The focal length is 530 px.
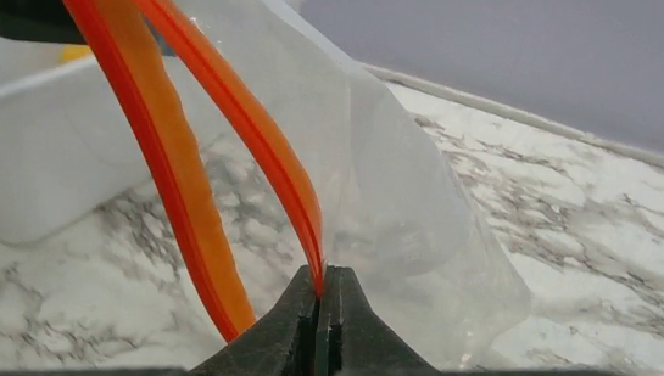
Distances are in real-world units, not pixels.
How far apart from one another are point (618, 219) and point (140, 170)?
45.5 cm

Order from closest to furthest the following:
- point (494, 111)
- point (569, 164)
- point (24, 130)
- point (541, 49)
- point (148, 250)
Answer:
point (24, 130) → point (148, 250) → point (569, 164) → point (541, 49) → point (494, 111)

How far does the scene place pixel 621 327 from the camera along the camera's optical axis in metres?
0.384

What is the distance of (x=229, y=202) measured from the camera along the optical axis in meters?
0.500

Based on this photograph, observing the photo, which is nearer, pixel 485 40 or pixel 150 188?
pixel 150 188

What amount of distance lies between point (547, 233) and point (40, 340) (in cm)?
41.8

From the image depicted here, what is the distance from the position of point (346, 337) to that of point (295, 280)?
0.133 ft

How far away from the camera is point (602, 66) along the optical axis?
1.945ft

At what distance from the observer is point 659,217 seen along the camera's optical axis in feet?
1.620

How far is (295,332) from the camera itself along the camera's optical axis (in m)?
0.094

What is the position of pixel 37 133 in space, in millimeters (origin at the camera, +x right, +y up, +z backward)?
(-215, 40, -393)

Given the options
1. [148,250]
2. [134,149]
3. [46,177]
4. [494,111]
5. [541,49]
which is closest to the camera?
[46,177]

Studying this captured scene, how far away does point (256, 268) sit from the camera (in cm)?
43.0

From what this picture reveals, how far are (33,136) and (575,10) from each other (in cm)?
54.6

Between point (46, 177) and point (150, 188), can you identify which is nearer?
point (46, 177)

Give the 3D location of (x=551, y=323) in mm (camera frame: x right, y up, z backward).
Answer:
(166, -102, -388)

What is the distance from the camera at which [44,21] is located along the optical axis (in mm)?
237

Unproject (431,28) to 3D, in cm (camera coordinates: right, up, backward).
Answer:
(13.1, 20.8, -69.6)

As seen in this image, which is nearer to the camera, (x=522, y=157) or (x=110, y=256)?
(x=110, y=256)

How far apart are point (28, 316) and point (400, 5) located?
1.832 ft

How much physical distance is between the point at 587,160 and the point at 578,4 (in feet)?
0.562

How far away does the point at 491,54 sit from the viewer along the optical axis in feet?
2.177

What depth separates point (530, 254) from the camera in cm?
44.7
